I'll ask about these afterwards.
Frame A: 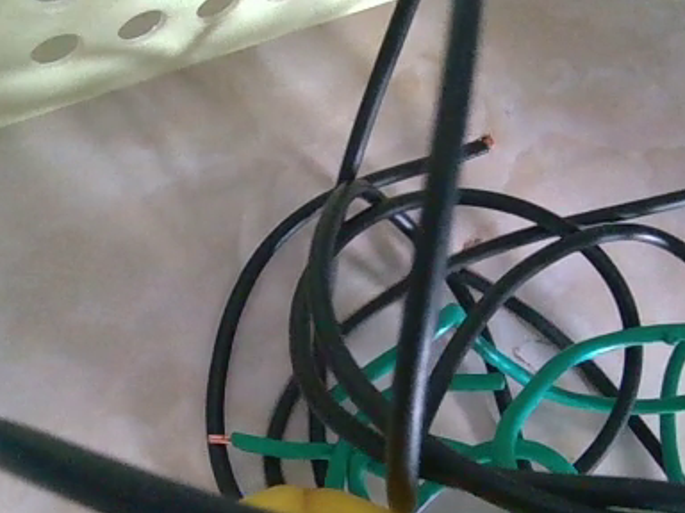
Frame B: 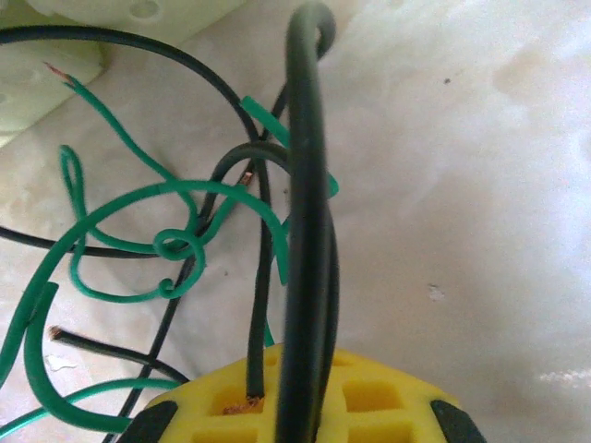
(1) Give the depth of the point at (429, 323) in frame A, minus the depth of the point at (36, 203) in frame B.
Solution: -0.071m
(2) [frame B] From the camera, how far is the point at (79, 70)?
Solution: 0.115m
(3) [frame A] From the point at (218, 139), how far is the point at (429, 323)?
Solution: 0.080m
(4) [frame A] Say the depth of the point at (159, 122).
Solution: 0.138m
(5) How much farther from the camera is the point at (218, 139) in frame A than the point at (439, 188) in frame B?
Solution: 0.047m
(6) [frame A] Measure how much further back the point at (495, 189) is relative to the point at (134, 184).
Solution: 0.031m
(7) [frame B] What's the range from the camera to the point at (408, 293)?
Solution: 0.099m
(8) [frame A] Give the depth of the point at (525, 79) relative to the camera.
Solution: 0.177m
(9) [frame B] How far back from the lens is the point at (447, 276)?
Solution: 0.095m
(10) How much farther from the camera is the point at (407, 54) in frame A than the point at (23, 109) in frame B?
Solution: 0.048m
